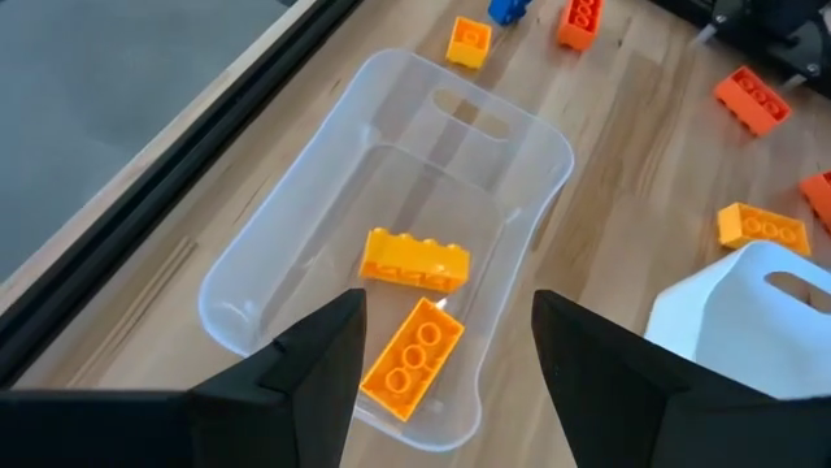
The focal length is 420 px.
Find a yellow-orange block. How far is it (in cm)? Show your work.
Position in the image: (410, 261)
Opposite edges: (365, 250), (468, 274)
Apparent span = sqrt((468 - 365)^2 + (274 - 250)^2) = 106 px
Actual span ≈ 6.5 cm
Depth = focal length * actual span / apparent span = 420 * 6.5 / 106 = 25.8 cm
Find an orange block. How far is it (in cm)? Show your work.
Position in the image: (399, 377)
Opposite edges: (381, 404), (446, 313)
Apparent span = sqrt((446 - 381)^2 + (404 - 313)^2) = 112 px
Actual span ≈ 6.4 cm
Depth = focal length * actual span / apparent span = 420 * 6.4 / 112 = 24.0 cm
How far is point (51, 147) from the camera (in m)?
1.052
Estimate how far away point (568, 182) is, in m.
0.347
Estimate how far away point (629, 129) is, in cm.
38.4
